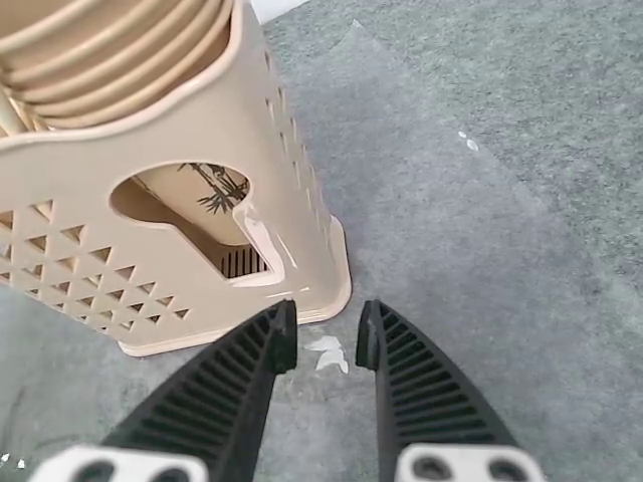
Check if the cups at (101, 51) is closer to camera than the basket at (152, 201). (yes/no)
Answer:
yes
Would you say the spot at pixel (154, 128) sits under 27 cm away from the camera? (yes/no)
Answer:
yes
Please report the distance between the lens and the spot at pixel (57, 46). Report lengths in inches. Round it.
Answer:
~4 in
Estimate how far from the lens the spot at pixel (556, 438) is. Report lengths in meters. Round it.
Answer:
~0.20 m
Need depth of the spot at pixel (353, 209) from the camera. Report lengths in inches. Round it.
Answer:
~12 in
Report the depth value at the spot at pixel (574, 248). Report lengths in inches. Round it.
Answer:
~9 in
